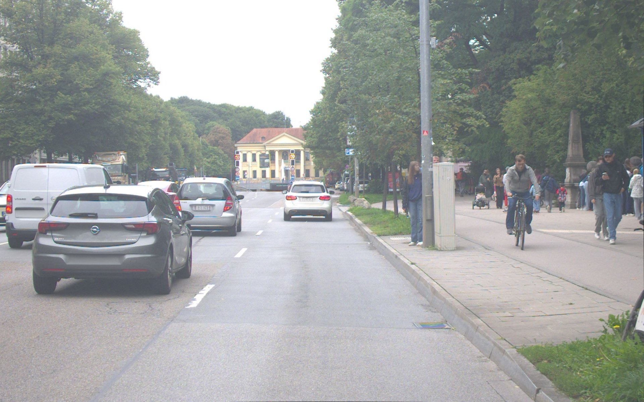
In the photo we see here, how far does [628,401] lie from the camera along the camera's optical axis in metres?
7.43

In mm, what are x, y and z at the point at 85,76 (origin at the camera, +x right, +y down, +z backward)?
(-16118, -8217, -79057)

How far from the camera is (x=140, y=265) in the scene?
14.0 metres

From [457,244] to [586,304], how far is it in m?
9.37

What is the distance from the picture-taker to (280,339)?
430 inches

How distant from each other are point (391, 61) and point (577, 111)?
2177 centimetres

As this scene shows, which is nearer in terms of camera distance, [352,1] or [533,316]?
[533,316]

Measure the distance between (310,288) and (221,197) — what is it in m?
14.1

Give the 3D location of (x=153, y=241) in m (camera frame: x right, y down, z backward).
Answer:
(-2.03, 0.54, -14.03)

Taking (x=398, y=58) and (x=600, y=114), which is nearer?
(x=398, y=58)

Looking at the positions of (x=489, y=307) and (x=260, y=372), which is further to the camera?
(x=489, y=307)

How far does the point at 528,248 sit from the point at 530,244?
25.7 inches

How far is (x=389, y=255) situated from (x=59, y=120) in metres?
58.6

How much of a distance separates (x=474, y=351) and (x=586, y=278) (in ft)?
15.7

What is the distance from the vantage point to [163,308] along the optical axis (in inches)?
523

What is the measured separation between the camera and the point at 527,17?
63837 millimetres

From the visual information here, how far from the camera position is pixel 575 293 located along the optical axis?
13.4 meters

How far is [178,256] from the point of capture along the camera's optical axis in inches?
595

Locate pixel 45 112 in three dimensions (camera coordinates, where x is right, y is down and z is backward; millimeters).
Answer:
(-18871, -5793, -79144)

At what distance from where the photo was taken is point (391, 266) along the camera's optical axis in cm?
2012

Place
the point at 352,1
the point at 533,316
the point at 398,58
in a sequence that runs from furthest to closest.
the point at 352,1 > the point at 398,58 > the point at 533,316

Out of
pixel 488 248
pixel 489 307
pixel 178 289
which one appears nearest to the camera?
pixel 489 307

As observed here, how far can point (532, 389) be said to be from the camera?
28.0ft
